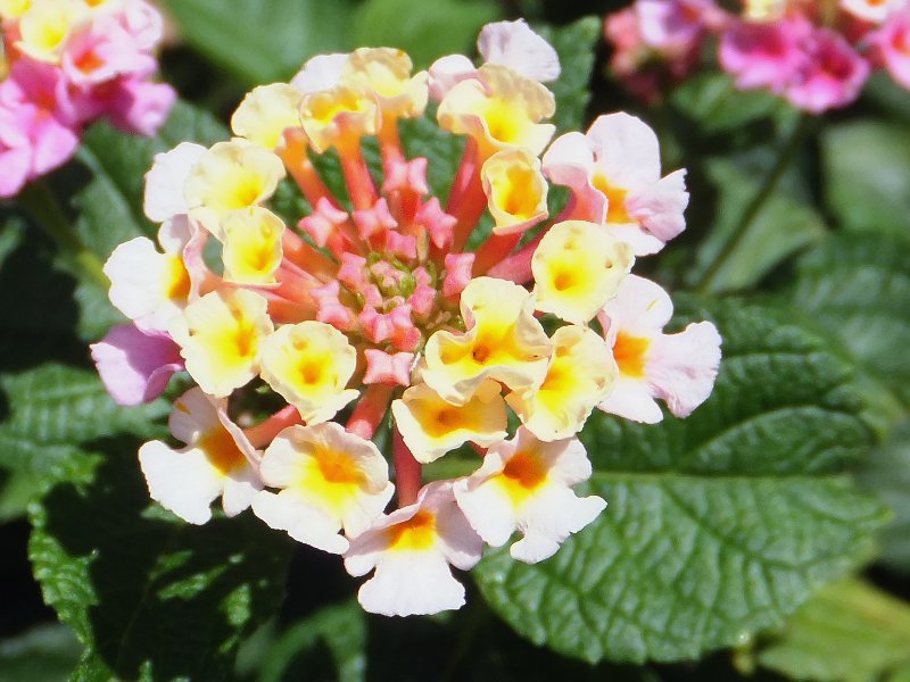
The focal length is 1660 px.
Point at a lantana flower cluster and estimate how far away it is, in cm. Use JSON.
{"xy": [402, 313], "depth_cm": 10.9}
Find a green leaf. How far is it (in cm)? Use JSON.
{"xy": [706, 509], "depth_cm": 13.2}
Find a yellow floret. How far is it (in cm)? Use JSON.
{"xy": [489, 343], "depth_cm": 10.4}
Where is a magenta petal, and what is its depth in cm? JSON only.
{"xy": [135, 364], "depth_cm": 11.2}
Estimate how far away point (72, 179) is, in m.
0.15
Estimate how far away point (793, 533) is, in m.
0.13
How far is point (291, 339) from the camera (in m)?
0.10
